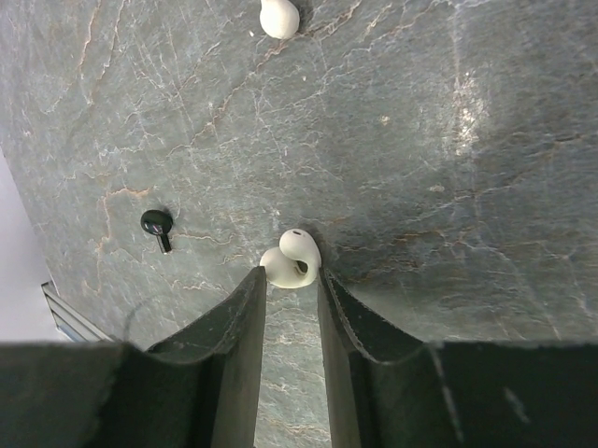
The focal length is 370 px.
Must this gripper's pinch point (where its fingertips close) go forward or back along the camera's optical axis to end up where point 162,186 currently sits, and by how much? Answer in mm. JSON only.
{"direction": "forward", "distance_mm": 67}

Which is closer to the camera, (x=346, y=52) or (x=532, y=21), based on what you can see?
(x=532, y=21)

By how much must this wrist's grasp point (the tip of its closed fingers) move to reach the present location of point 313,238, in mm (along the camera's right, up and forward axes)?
(9, 15, 1)

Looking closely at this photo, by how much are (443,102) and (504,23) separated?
22 mm

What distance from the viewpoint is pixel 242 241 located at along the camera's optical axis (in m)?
0.182

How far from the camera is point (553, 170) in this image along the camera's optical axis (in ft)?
0.292

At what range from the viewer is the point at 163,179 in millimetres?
214

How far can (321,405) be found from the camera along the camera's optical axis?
0.186 m

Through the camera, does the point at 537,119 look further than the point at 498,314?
No

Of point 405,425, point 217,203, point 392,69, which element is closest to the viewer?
point 405,425

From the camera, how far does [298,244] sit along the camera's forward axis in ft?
0.479

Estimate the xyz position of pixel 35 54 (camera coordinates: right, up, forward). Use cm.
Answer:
(-20.0, 13.0, 27.6)

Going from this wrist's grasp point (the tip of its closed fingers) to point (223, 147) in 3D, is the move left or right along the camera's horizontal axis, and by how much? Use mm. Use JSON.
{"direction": "left", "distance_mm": 32}

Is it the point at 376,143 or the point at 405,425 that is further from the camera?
the point at 376,143

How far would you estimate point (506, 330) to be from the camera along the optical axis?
0.360 ft

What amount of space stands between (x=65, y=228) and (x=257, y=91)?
0.332 metres

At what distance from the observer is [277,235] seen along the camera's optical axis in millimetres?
163

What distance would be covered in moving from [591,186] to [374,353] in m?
0.066

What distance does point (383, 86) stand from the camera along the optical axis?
0.110m

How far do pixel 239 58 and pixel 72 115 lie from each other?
19.2 cm

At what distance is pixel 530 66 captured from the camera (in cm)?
8.5

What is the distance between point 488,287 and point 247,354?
2.90 inches

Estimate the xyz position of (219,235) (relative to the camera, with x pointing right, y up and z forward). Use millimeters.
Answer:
(-41, -6, 194)

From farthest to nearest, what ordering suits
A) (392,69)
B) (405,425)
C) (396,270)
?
(396,270) → (392,69) → (405,425)

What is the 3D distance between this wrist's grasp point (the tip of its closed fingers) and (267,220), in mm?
30

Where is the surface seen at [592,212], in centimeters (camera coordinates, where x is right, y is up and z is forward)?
(7.1, 0.3, 8.7)

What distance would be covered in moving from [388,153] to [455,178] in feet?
0.073
